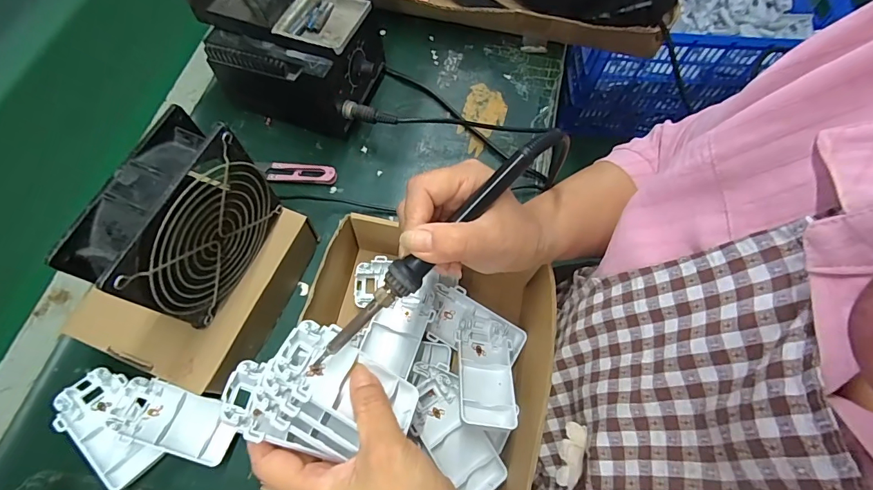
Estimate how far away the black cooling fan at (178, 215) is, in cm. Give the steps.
Edges: (227, 127), (108, 294)
Real span ≈ 14.4 cm
Span in pixels = √((227 − 108)² + (294 − 127)²) = 205 px
Focal length ≈ 420 px
Depth = focal length × real span / span in pixels = 420 × 14.4 / 205 = 29.5 cm
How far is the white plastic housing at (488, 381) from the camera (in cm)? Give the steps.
Edges: (479, 317), (486, 427)
Real span ≈ 9.1 cm
Span in pixels = √((486 − 479)² + (427 − 317)²) = 110 px
Depth = focal length × real span / span in pixels = 420 × 9.1 / 110 = 34.7 cm
